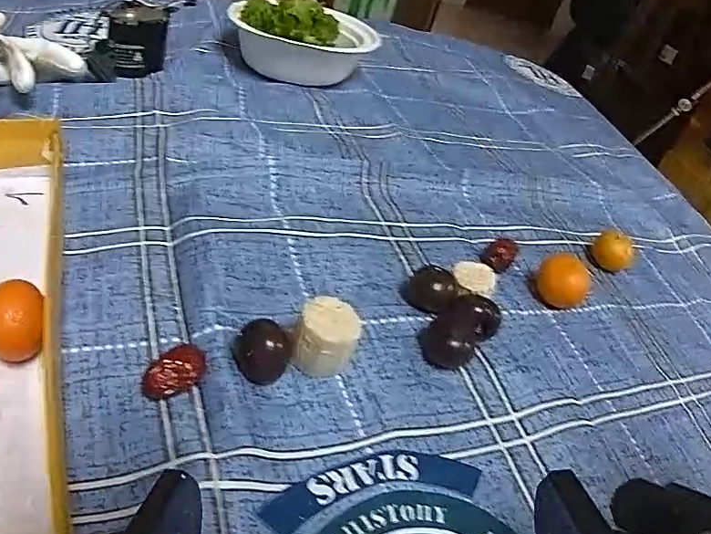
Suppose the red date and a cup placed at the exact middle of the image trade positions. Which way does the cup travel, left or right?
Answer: Left.
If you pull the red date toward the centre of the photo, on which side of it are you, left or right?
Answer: Right.
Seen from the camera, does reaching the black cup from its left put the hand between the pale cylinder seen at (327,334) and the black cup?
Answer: No.
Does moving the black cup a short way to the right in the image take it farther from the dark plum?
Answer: No.
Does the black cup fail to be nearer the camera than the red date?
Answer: Yes.
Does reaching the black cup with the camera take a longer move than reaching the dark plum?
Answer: Yes.
